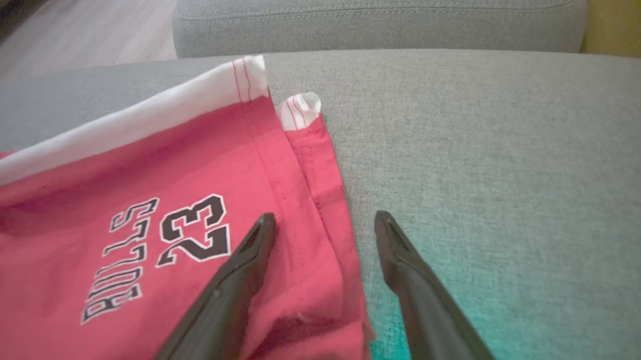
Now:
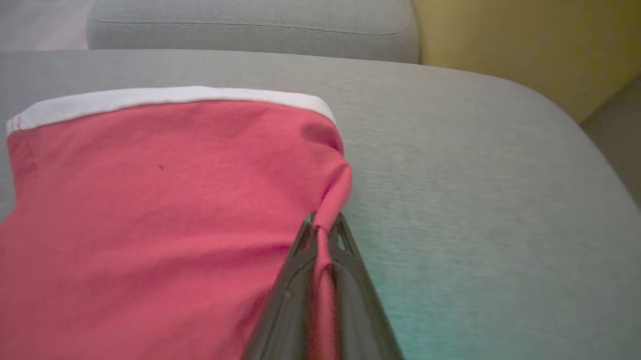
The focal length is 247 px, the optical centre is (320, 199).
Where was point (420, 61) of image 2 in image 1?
[584, 43]
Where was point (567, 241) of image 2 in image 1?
out of view
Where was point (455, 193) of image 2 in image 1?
out of view
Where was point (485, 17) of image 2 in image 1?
out of view
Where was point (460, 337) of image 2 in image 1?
out of view
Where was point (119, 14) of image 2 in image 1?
[207, 9]
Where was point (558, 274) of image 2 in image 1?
out of view
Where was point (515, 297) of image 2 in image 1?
out of view
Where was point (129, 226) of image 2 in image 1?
out of view
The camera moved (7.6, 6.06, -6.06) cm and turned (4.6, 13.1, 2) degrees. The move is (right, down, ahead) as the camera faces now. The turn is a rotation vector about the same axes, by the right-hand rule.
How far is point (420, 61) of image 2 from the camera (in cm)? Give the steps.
Match in image 1: (584, 43)
Lens distortion: too large to triangulate
Depth ~ 43.1 cm
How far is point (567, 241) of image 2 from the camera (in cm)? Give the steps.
Match in image 1: out of view, so can't triangulate
Depth ~ 16.4 cm
